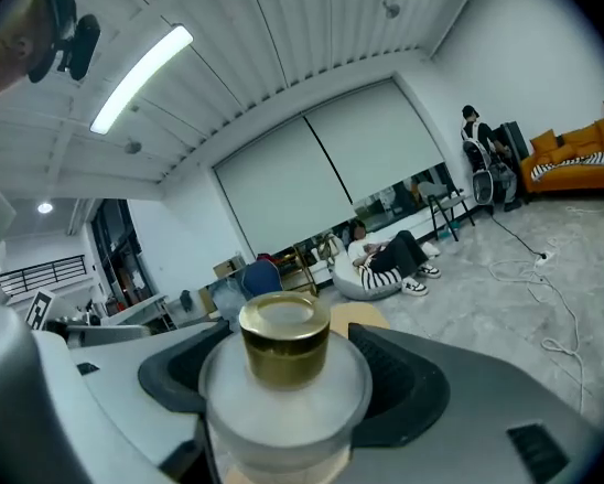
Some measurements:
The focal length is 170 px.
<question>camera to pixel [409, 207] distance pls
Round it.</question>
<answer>Its depth is about 2.3 metres.</answer>
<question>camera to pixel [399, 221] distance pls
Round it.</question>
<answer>Its depth is about 2.3 metres.</answer>
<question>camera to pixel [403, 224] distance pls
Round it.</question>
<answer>Its depth is about 2.3 metres.</answer>
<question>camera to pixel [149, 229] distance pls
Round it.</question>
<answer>Its depth is about 2.6 metres.</answer>
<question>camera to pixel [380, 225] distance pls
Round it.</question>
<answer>Its depth is about 2.4 metres.</answer>
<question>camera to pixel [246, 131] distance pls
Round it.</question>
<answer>Its depth is about 2.1 metres.</answer>
